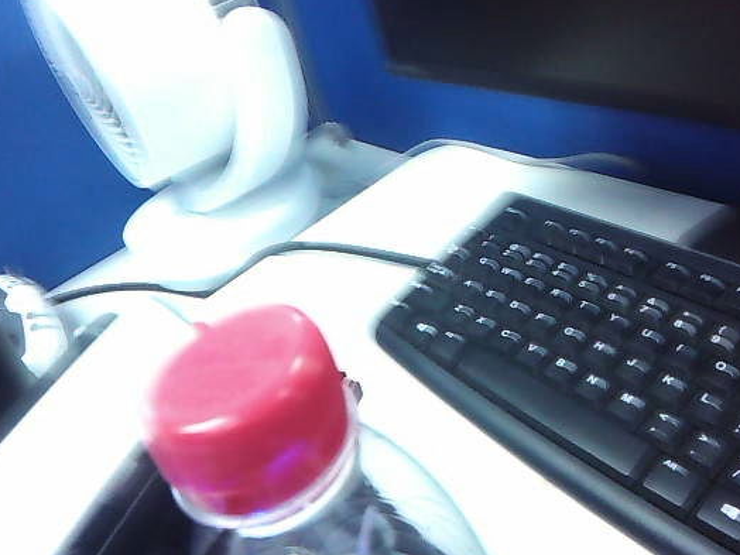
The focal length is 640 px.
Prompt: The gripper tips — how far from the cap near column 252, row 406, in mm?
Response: approximately 22 mm

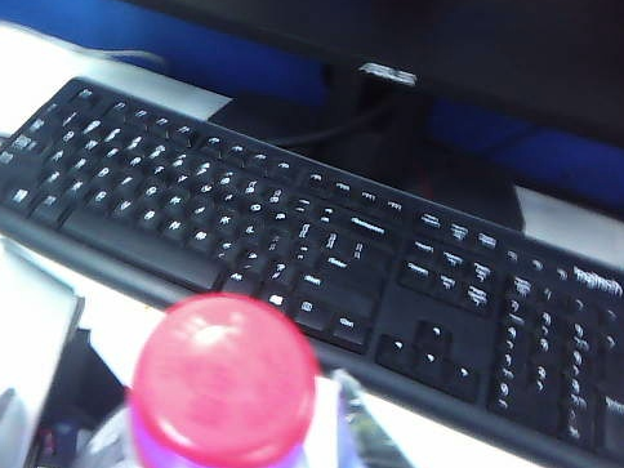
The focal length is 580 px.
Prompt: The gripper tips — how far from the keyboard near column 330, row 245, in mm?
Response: approximately 305 mm

